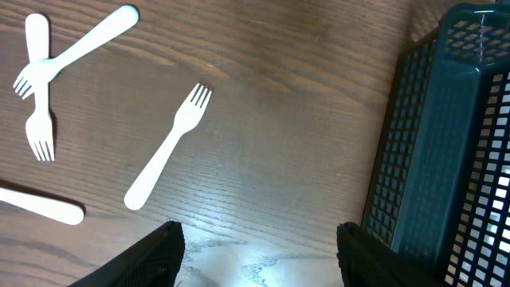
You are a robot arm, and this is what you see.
Operator: In a horizontally flipped copy of this photo, which side would the white handle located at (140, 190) be on compared with the pale fork located at (40, 72), left or right?
Robot: Left
Operator: Listing them left to right as the camera sees them, which should I name first, the white fork located at (190, 112) or the pale fork located at (40, 72)?
Robot: The pale fork
Operator: A stop to keep the white handle from being dragged toward the gripper should go on which side of the white handle, right or left, in the camera's view?
Robot: Right
Operator: Reading the picture downward from its upper edge, which comes last, the white handle or the pale fork located at (40, 72)?
Robot: The white handle
Operator: Would someone who claims the black basket located at (436, 215) lies left of the image centre be mistaken?
Robot: Yes
